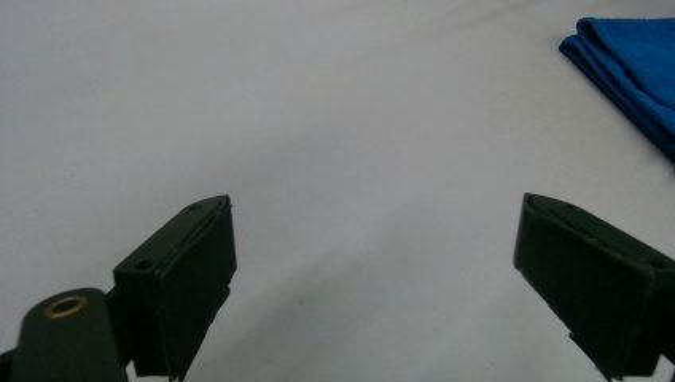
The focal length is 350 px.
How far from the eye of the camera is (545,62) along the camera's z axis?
0.807 ft

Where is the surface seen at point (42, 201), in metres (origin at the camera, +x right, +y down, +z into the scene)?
(-0.130, 0.004, 0.151)

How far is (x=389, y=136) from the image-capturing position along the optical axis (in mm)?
190

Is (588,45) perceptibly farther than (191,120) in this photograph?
Yes

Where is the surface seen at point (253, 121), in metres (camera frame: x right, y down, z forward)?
(-0.046, -0.038, 0.189)

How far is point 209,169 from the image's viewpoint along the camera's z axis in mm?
168

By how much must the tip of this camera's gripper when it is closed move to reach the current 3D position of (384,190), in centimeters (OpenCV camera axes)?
(1.3, -0.8, 5.5)

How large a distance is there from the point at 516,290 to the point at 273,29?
223mm

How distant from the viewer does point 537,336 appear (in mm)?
132

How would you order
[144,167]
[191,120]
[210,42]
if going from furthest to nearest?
1. [210,42]
2. [191,120]
3. [144,167]

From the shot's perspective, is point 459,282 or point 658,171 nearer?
point 459,282

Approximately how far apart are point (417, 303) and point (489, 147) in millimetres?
102

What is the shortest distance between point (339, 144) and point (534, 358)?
0.415 ft

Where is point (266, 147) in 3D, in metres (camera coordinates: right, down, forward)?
(-0.037, -0.023, 0.179)

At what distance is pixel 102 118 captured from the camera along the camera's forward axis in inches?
7.19

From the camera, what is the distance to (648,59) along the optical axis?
0.745 feet

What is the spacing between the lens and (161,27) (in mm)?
238

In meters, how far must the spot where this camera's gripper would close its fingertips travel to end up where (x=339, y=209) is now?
0.047

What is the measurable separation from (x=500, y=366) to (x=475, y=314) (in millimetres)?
19

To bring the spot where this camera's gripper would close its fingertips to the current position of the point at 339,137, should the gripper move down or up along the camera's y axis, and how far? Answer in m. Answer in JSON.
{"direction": "up", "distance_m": 0.036}

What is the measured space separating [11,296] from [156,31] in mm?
184

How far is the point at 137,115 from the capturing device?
0.611 ft

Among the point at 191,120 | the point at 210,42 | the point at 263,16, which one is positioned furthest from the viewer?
the point at 263,16

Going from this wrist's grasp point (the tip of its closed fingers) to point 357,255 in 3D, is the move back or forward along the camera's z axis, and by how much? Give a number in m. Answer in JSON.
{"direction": "forward", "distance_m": 0.033}

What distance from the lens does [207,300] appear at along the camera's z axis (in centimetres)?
7.9

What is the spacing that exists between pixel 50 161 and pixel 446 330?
194mm

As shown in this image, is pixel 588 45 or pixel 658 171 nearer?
pixel 658 171
